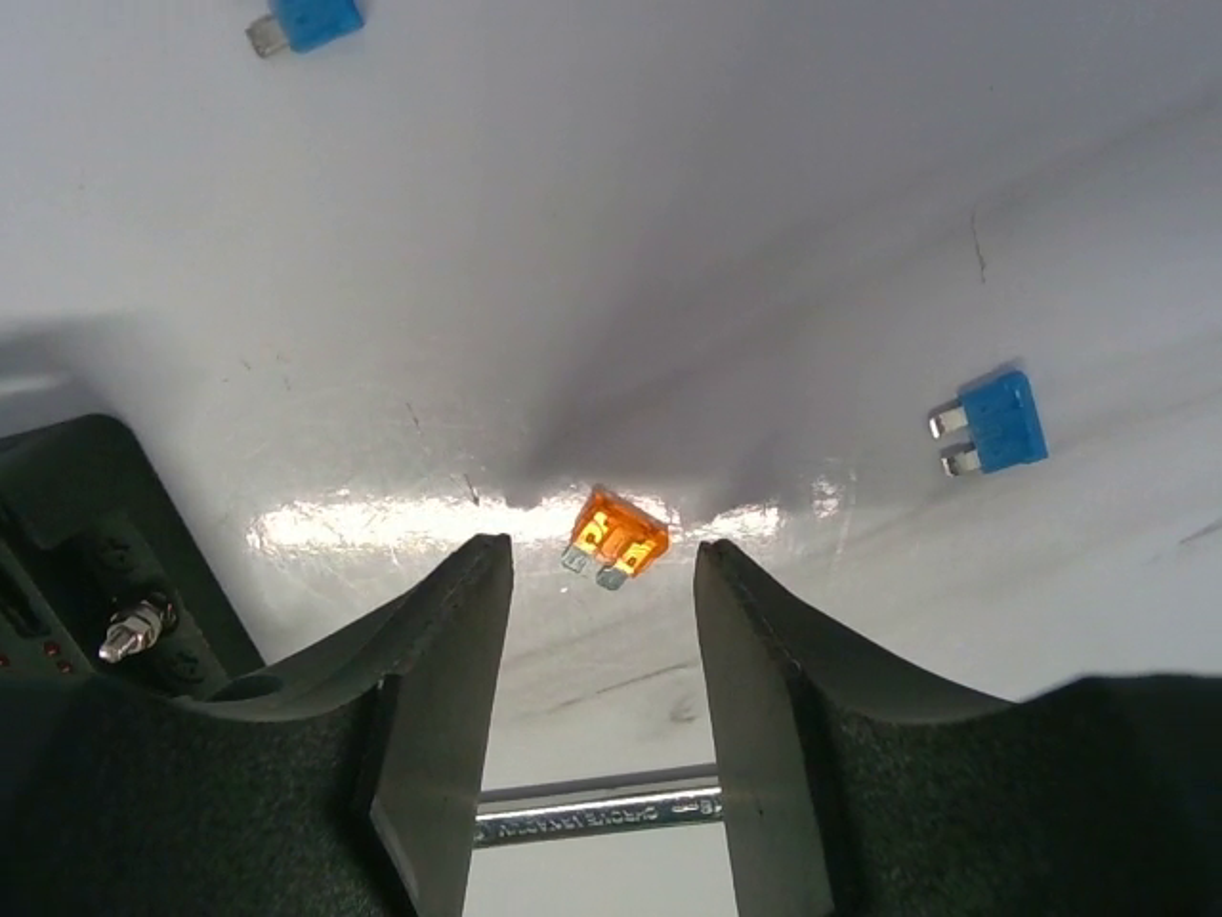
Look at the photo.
I want to know how far the blue fuse near [995, 409] is from the small orange fuse near [617, 535]. In centimeters, please. Reply in plain English. -> Around 7.9 centimeters, point to point.
If I'm looking through this camera, how far away is the blue fuse near [995, 409] in centimeters? Reply in plain English. -> Close to 14.3 centimeters.
Jaw opening for the small orange fuse near [617, 535] in centimeters? Reply in plain English. -> My estimate is 1.9 centimeters.
